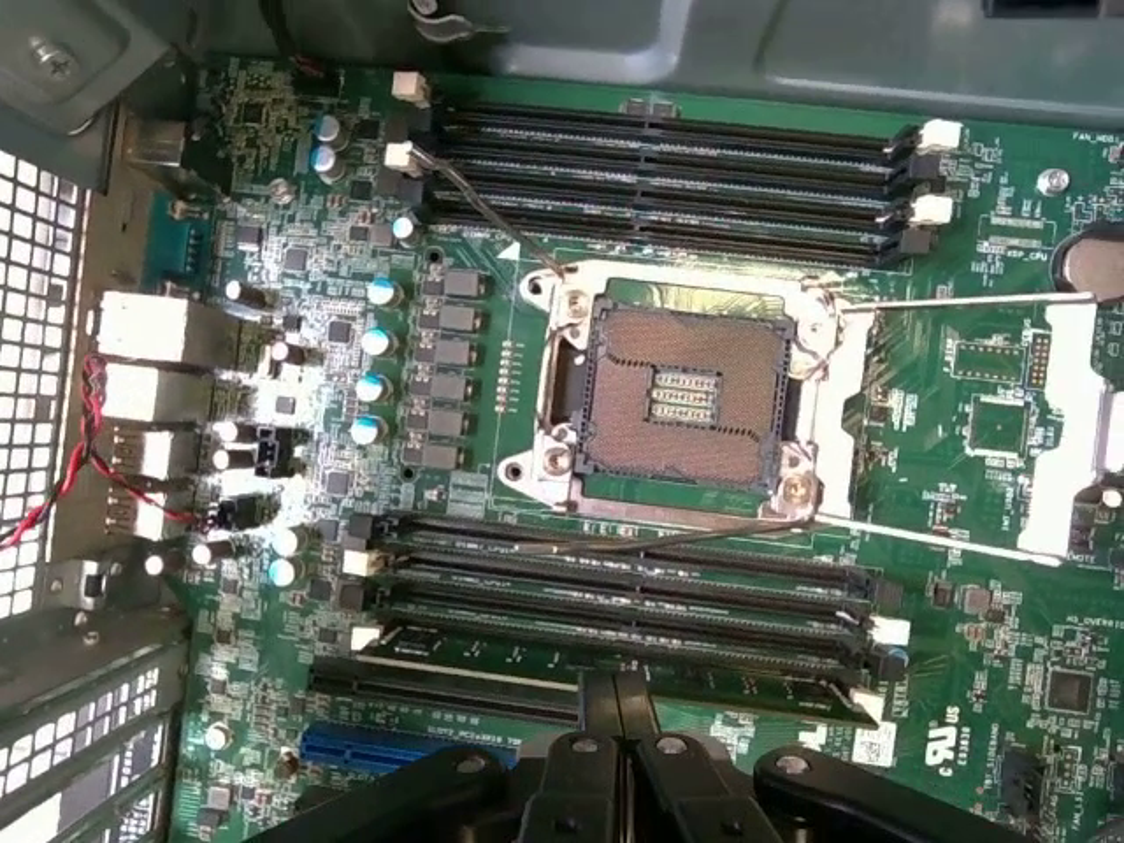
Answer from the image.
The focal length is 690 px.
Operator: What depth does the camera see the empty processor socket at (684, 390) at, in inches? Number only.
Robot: 8.1
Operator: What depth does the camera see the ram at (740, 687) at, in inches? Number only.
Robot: 7.6
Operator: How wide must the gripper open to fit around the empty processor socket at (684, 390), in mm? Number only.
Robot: 58
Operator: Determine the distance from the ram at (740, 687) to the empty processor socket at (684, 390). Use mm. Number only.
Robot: 86
